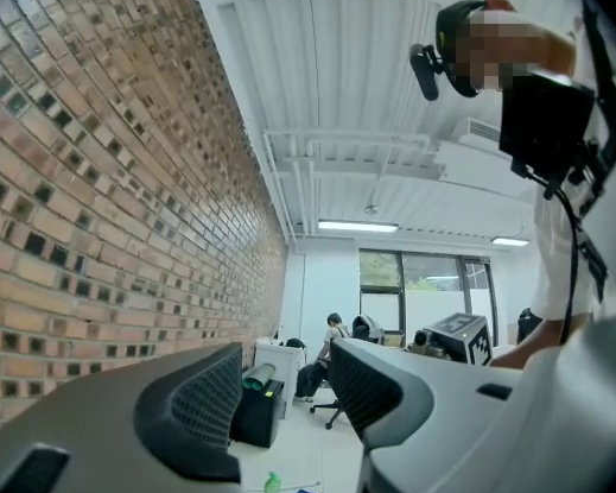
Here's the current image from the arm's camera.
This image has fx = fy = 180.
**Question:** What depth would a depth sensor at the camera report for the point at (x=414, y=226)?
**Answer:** The depth is 3.37m.

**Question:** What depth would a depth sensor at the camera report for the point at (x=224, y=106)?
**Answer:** The depth is 0.94m.

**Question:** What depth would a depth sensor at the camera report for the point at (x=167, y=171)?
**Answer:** The depth is 0.59m.

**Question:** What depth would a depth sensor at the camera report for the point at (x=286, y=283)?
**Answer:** The depth is 3.28m.

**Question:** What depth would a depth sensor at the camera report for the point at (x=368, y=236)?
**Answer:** The depth is 3.62m.

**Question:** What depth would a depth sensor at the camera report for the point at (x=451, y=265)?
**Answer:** The depth is 3.62m.

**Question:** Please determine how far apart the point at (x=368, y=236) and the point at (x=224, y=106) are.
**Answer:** Close to 3.29m.

